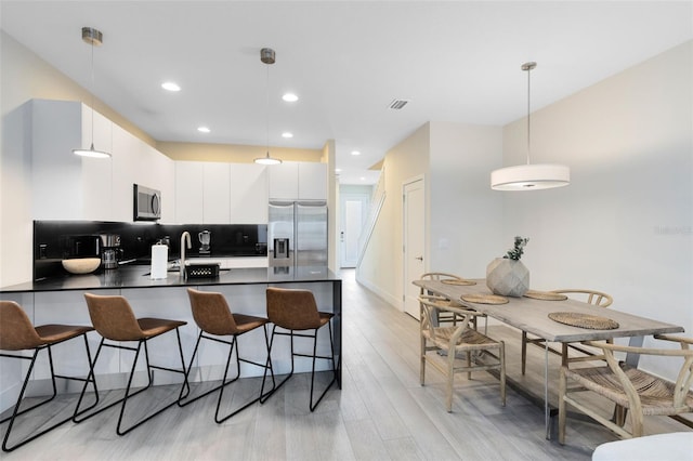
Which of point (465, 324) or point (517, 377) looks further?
point (517, 377)

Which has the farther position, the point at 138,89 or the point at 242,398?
the point at 138,89

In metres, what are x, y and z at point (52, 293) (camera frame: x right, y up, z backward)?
(-2.34, -0.50, -2.60)

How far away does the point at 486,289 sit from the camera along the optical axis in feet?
10.1

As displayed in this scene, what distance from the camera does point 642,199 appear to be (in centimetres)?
300

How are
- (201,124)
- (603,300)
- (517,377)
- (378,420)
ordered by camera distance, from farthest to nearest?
1. (201,124)
2. (603,300)
3. (517,377)
4. (378,420)

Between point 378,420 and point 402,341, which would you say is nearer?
point 378,420

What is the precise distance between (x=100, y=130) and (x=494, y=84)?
3873mm

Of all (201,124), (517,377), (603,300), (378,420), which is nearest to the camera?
(378,420)

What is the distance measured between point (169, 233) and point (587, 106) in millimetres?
6088

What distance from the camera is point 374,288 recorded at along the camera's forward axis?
715cm

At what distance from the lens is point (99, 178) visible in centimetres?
298

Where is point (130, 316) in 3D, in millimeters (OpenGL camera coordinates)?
(-1437, -573, -2172)

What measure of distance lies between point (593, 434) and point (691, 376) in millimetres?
845

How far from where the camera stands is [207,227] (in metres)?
5.53

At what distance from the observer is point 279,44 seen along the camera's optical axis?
2.66 meters

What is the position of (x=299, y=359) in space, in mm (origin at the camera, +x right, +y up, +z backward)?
(-444, -1220, -3078)

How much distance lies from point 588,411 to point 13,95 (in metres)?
4.56

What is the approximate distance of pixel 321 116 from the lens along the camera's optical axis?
432 cm

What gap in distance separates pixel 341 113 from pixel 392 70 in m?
1.21

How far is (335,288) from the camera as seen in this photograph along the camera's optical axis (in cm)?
294

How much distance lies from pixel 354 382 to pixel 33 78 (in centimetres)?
380

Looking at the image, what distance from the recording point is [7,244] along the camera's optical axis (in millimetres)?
2449
